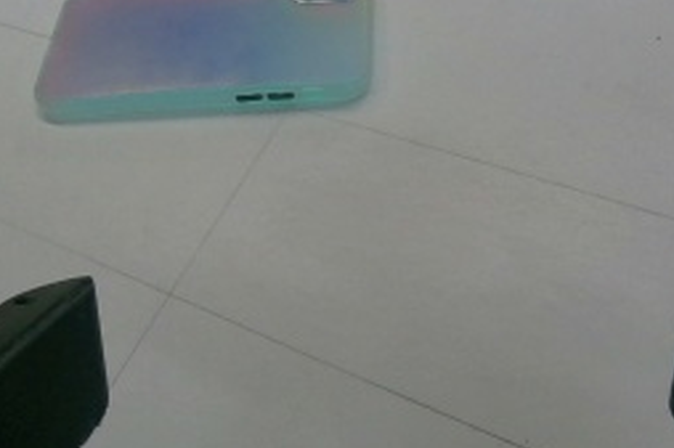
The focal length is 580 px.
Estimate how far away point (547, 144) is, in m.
0.215
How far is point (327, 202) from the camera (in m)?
0.215
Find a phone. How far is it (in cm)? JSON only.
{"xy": [208, 43], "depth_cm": 24.9}
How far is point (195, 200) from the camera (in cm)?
22.4
